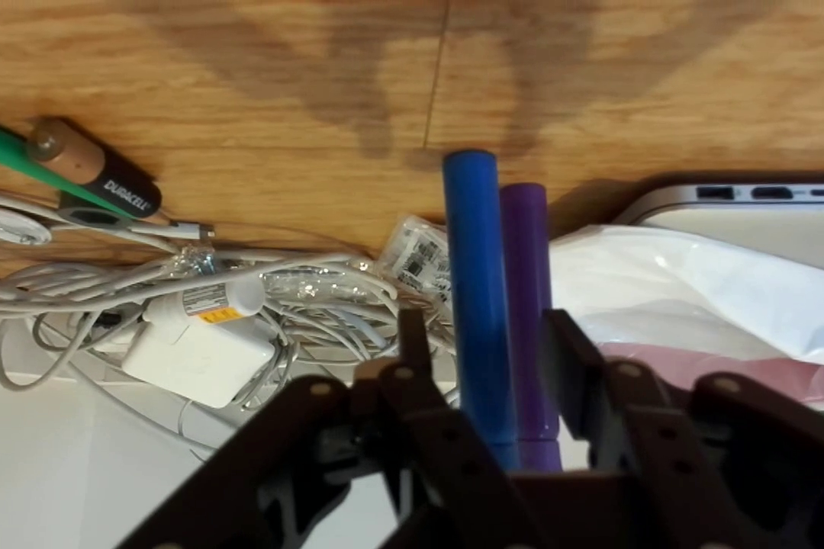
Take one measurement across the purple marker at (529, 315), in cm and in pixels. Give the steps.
Real size ≈ 9.1 cm
Edges: (522, 183), (537, 441)
Size in the image = √((537 - 522)² + (441 - 183)²) = 258 px
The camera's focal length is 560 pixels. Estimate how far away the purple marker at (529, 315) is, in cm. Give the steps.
Distance = focal length × real size / size in the image = 560 × 9.1 / 258 = 19.8 cm
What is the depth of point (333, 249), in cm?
28.6
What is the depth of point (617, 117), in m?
0.159
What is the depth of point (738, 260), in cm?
22.6
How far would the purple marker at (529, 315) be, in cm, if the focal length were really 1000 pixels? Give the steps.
Distance = focal length × real size / size in the image = 1000 × 9.1 / 258 = 35.3 cm
